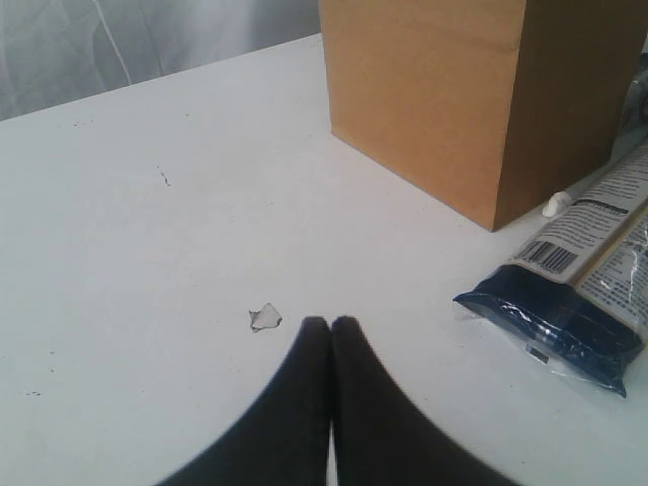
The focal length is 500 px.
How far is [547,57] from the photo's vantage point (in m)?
0.289

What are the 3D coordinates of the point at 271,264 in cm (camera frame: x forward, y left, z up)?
(36.1, 3.7, -3.2)

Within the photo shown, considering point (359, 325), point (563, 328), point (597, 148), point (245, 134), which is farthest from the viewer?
point (245, 134)

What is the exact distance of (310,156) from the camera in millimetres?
475

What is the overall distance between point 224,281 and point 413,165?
6.82 inches

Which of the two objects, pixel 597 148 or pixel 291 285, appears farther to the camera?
pixel 597 148

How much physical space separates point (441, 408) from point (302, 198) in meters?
0.214

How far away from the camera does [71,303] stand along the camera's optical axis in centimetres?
35.4

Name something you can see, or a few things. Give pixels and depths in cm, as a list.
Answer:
- scrap [265,318]: 32.1 cm
- table [153,253]: 38.7 cm

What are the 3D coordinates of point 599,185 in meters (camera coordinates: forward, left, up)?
(0.352, -0.194, 0.024)

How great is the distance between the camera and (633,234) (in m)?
0.306

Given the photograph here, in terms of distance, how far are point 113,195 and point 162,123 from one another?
0.140 m

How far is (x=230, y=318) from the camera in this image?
1.064 feet

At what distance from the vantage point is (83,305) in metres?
0.350

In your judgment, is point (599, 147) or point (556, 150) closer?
point (556, 150)

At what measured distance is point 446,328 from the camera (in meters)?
0.299

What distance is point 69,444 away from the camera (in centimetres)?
26.7

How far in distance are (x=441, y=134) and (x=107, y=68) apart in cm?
57.5
